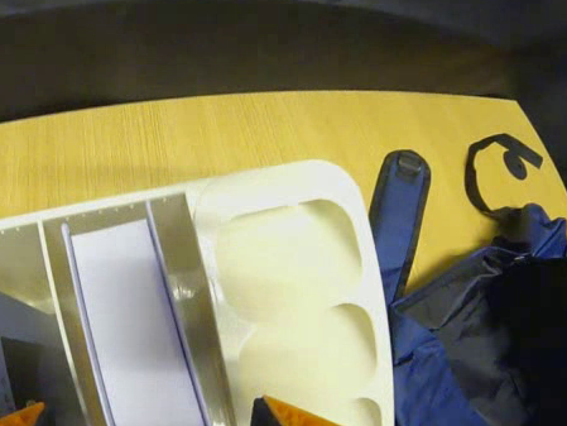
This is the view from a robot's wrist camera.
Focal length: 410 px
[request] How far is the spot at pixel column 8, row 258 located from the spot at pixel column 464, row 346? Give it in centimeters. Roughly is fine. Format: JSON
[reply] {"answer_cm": 43}
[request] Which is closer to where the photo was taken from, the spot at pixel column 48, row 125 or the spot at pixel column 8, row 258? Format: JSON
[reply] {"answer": "spot at pixel column 8, row 258"}
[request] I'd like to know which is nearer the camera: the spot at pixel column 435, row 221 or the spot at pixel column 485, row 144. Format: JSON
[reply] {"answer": "spot at pixel column 435, row 221"}
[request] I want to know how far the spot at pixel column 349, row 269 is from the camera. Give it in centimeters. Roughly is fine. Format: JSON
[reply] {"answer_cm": 23}
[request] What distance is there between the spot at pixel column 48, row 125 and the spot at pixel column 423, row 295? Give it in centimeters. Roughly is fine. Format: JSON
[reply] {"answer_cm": 46}
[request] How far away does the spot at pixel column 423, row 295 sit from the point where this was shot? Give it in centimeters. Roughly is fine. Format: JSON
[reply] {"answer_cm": 38}
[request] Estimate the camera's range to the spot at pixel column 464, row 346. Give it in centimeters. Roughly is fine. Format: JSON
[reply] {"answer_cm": 38}
